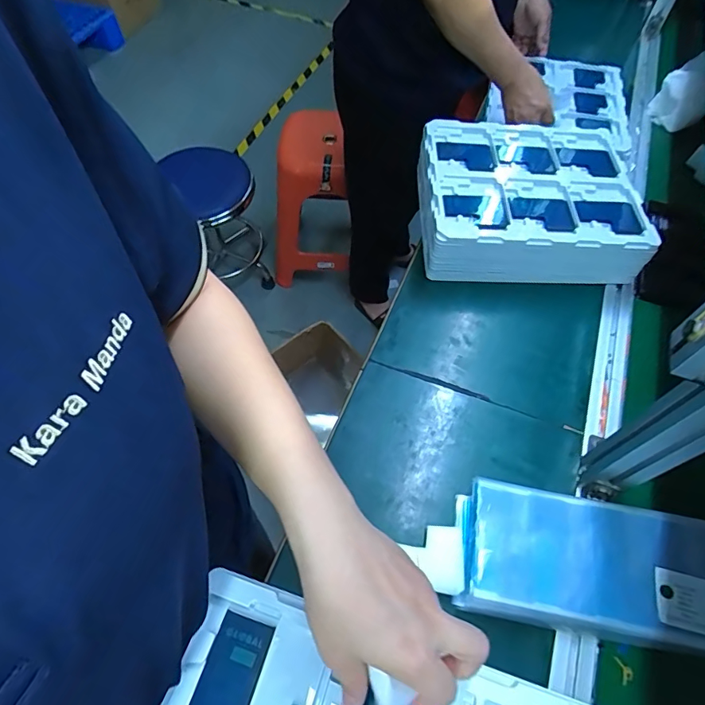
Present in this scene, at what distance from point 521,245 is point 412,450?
1.069 feet

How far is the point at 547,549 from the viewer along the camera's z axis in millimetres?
472

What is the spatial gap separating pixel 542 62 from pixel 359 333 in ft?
2.844

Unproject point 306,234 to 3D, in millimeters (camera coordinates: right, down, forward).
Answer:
(-177, -458, 1756)

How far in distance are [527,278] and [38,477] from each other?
66.8 cm

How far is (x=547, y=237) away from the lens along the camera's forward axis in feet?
2.111

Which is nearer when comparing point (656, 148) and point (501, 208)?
point (501, 208)

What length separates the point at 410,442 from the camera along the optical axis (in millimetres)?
569

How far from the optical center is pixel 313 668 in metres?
0.316

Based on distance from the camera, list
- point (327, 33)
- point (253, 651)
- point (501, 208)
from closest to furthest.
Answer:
point (253, 651)
point (501, 208)
point (327, 33)

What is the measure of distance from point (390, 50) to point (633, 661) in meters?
0.995

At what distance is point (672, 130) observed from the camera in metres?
0.902

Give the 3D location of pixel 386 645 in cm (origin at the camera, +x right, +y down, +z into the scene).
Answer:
(1.9, 16.6, 25.6)

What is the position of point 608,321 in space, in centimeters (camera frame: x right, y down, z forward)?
(37.5, -4.5, 66.5)

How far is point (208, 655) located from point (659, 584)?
0.430 metres

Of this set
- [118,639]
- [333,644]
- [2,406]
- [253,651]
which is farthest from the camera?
[253,651]

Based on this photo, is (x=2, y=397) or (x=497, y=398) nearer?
(x=2, y=397)

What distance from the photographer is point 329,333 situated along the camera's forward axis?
1.088 meters

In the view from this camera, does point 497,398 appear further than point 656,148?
No

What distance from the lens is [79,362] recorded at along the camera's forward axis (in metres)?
0.169

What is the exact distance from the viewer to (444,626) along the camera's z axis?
278 millimetres

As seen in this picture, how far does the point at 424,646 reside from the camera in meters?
0.264

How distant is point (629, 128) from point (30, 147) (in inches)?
41.01
